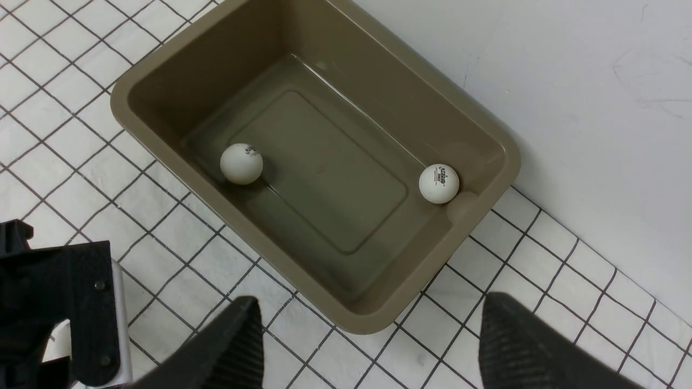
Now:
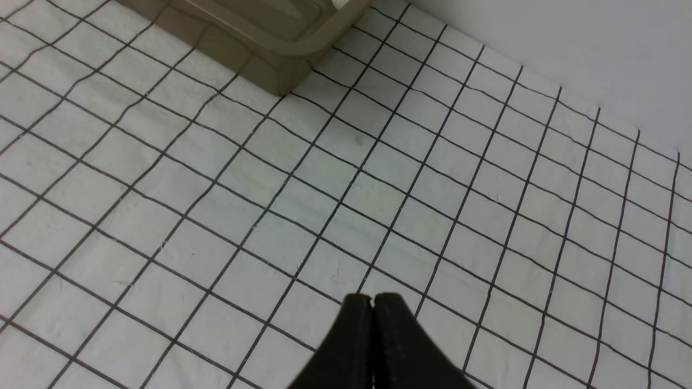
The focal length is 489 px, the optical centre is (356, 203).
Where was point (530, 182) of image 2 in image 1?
out of view
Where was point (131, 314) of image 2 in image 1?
out of view
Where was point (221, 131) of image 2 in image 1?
[289, 345]
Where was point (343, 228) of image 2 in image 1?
out of view
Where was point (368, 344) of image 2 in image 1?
on the gripper
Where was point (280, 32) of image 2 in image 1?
[363, 220]
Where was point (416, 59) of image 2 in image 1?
[498, 257]
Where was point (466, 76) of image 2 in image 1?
[550, 281]
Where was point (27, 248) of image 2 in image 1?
out of view
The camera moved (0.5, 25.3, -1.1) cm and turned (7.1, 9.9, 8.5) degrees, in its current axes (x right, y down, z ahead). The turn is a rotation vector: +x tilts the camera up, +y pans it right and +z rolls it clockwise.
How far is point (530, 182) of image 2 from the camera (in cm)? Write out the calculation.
In image 1: out of view, so can't triangulate
Depth ≈ 47.0 cm
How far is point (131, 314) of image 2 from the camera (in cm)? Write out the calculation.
In image 1: out of view, so can't triangulate
Depth ≈ 33.5 cm
